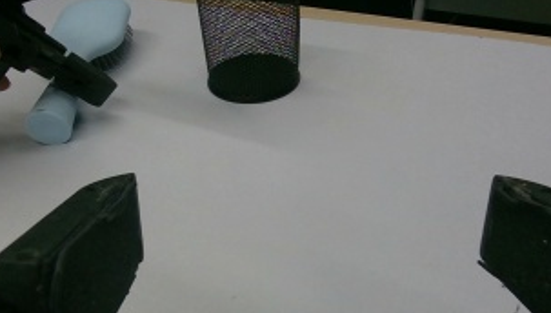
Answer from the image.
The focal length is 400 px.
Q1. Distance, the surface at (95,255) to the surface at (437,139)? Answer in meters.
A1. About 0.261m.

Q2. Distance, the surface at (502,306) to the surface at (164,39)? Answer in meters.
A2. About 0.409m.

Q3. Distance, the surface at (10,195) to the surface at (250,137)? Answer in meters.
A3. About 0.164m.

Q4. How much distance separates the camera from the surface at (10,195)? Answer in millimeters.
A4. Close to 255mm.

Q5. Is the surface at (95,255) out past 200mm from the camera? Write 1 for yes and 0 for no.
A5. 0

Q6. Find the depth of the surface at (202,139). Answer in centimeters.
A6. Close to 29.5cm.

